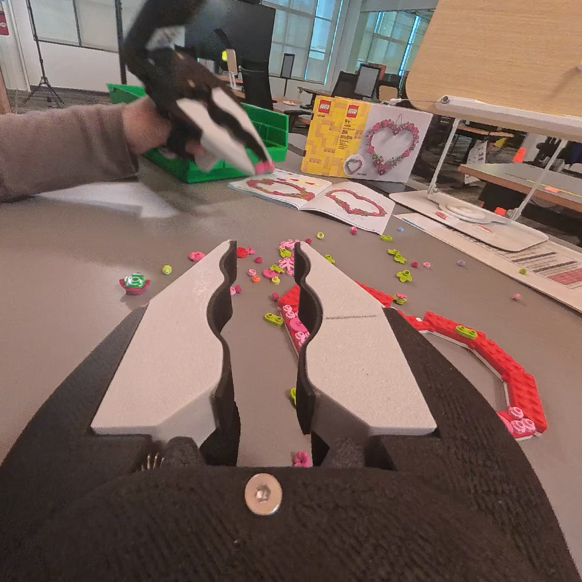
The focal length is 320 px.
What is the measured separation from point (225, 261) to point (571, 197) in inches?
72.81

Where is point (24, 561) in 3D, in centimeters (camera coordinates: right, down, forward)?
(-3.6, 3.7, 4.3)

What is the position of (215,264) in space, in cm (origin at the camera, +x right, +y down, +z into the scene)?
(-2.8, -1.0, 11.2)

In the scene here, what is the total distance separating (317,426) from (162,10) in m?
0.356

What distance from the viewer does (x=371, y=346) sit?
84 millimetres

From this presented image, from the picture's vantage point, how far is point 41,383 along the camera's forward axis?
17.7cm

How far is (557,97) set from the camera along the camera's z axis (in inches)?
17.74

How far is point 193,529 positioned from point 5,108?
3.261m

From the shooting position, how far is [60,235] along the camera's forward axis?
30.1cm

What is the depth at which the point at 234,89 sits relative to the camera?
3.400 meters

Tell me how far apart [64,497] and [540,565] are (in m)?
0.073

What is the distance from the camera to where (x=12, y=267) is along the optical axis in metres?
0.249

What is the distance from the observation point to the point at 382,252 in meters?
0.406

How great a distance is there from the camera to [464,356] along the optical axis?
27.2cm

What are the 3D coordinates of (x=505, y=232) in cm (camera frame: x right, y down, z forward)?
(33.7, -9.6, 53.3)

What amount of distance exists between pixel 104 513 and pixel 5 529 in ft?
0.055

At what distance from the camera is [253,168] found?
12.86 inches
